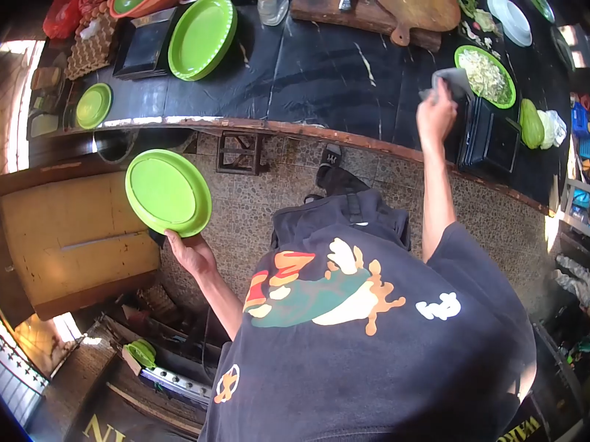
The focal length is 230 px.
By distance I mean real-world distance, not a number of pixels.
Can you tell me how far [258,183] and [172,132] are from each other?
72.7cm

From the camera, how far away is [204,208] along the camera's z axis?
1.403 ft

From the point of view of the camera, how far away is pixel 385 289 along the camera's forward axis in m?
0.233

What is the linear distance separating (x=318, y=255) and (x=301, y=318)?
126 millimetres

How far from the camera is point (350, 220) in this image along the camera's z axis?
0.422 meters

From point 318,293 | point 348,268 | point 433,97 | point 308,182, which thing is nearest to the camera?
point 318,293

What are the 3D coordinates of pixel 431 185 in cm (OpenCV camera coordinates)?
(24.9, -6.4, 35.7)

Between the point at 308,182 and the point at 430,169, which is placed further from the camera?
the point at 308,182

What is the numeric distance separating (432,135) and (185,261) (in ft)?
1.730

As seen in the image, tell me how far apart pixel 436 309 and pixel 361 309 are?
8.0 cm

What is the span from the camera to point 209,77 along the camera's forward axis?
0.448 meters

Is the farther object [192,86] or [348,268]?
[192,86]

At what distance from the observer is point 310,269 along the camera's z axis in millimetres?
325

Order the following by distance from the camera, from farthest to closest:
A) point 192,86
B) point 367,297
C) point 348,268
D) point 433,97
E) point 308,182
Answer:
point 308,182, point 192,86, point 433,97, point 348,268, point 367,297

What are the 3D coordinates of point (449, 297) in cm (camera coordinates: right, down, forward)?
(16.3, 8.2, 18.8)

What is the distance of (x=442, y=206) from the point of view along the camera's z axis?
1.116ft

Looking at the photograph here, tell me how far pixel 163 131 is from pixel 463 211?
7.182ft

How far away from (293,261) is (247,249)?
122.0cm

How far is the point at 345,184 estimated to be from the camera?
600 mm

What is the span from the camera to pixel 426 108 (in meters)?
0.336

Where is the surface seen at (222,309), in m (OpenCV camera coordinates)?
(-0.150, 0.181, 0.423)

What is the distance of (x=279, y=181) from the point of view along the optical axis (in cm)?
135.3
